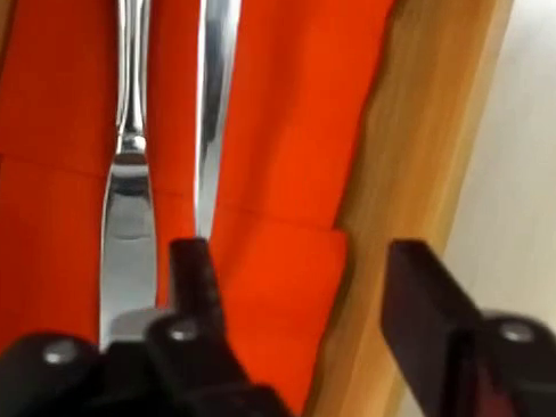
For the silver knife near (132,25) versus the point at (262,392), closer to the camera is the point at (262,392).
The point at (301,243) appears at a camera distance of 305 mm.
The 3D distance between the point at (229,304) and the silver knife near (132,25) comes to 104 mm.
